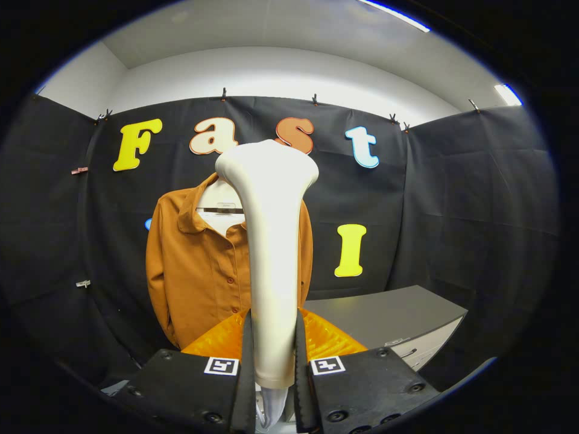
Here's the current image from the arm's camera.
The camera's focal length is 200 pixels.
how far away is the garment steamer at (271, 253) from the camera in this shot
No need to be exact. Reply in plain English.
Roughly 12 centimeters from the viewpoint.
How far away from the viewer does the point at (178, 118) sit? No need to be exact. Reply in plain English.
I'd say 79 centimeters.
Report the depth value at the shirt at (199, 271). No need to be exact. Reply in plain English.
About 43 centimeters from the camera.
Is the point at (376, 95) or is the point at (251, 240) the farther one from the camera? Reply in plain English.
The point at (376, 95), it's more distant.
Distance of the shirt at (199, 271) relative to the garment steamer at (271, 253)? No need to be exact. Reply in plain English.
It comes to 40 centimeters.
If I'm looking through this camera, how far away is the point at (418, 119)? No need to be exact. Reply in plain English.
Estimated at 113 centimeters.
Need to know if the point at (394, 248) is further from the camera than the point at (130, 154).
yes
